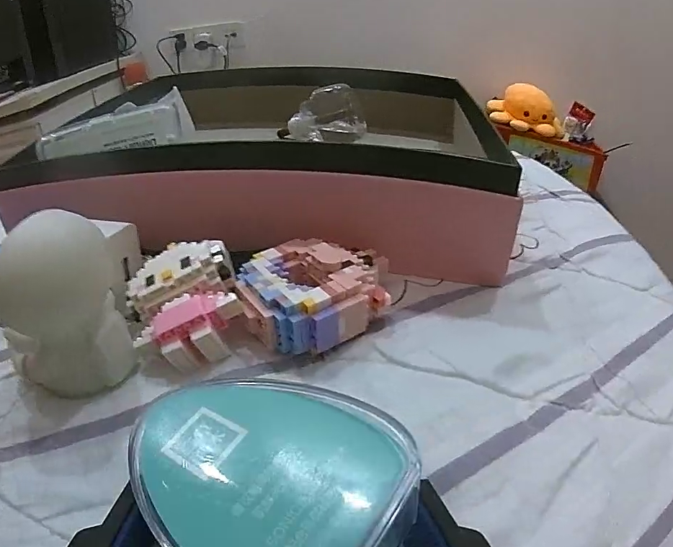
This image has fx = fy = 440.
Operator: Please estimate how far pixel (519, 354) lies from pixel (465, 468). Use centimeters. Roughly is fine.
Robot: 6
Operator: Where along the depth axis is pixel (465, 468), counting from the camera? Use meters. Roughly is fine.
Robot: 0.12
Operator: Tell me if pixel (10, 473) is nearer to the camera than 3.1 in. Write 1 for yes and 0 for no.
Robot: 0
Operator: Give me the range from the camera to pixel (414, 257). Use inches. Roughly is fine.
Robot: 8
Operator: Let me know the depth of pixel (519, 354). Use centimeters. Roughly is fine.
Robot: 16
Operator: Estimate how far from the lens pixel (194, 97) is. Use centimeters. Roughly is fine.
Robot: 39
